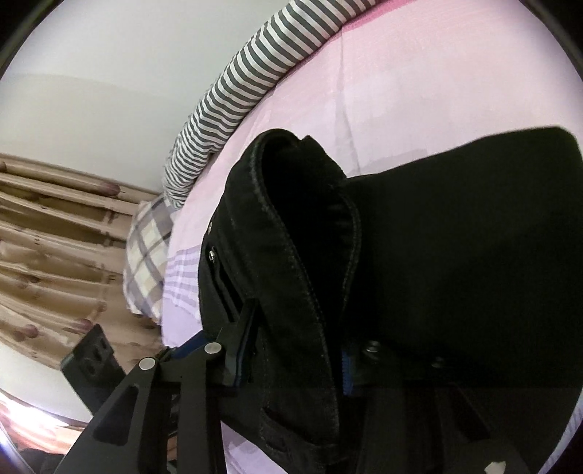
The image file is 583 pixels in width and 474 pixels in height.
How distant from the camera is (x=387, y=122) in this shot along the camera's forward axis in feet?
0.401

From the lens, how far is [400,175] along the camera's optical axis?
7.9cm

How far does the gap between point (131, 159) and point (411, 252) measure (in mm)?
1015

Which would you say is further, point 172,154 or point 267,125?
point 172,154

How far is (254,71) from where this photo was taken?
0.251 meters

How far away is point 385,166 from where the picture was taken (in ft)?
0.394

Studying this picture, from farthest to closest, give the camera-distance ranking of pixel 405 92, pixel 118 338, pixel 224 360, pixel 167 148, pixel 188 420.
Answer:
pixel 118 338
pixel 167 148
pixel 405 92
pixel 224 360
pixel 188 420

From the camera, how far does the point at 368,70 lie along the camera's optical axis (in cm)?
14.2

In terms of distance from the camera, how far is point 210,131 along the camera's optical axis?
363 millimetres

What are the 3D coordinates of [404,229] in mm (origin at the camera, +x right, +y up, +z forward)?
(44, 6, 79)

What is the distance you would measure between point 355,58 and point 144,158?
871 millimetres

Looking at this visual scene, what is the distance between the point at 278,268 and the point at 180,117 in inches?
26.28

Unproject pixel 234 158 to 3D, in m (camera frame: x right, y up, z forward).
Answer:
(-0.093, 0.143, 0.339)

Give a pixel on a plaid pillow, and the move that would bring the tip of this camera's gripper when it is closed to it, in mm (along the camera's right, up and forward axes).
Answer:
(149, 255), offset (-512, 0, 556)

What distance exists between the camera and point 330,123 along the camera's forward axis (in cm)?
16.8

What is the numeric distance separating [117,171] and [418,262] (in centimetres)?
117.0

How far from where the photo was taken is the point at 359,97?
0.145 m

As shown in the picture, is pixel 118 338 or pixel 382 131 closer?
pixel 382 131
